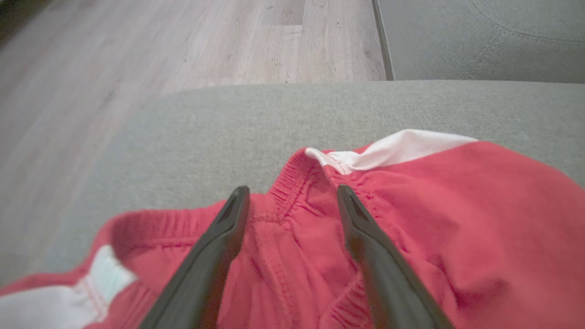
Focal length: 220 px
Prompt: Based on this photo, what's the distance between the point at column 192, row 180 and the point at column 408, row 137 in cm? Format: JSON
Response: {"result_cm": 16.5}

Prompt: Based on this photo, what's the distance between the wooden floor at column 137, row 59 and the point at column 135, row 134 in cm? Format: JSON
Response: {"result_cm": 87.8}

Prompt: Based on this photo, what's the distance between the point at column 470, row 130 and the point at column 133, row 100 in cm? Format: JSON
Response: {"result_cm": 90.7}

Prompt: Based on this photo, what's the distance between the point at column 97, row 207 and the point at column 94, row 55 in cm? Format: JSON
Response: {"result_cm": 108.7}

Prompt: The point at column 408, row 137 — depth in cm? Format: JSON
Response: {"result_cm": 16.4}

